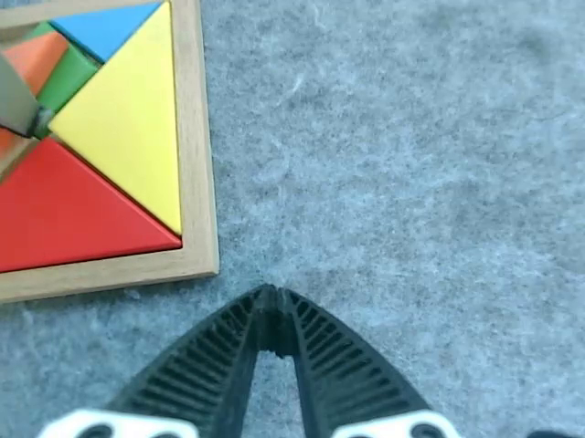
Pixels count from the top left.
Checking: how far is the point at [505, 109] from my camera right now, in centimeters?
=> It's about 15 centimeters away.
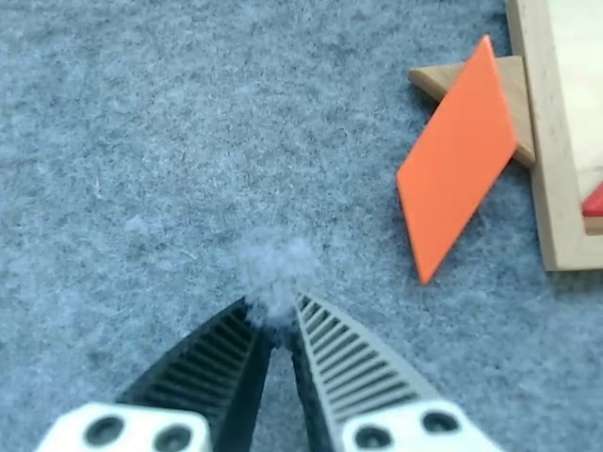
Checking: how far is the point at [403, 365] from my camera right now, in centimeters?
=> It's about 9 centimeters away.
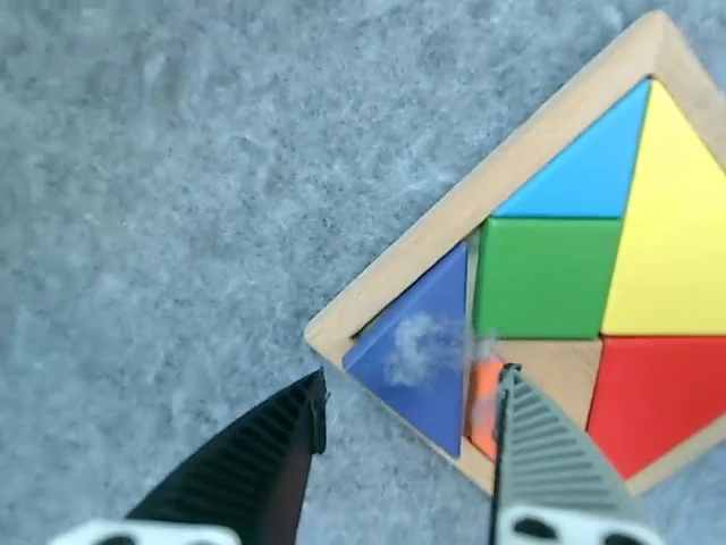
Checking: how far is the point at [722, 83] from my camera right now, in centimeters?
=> It's about 12 centimeters away.
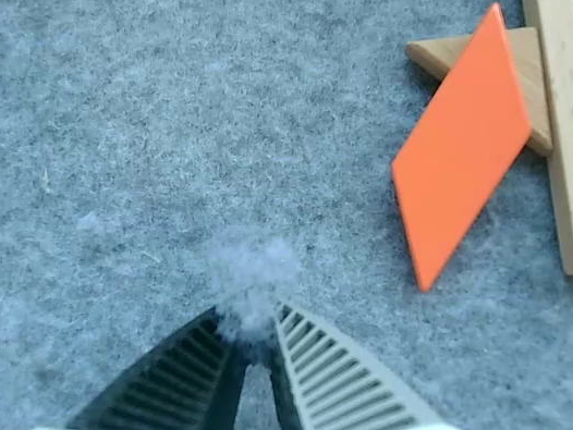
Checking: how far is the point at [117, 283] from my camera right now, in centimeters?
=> It's about 13 centimeters away.
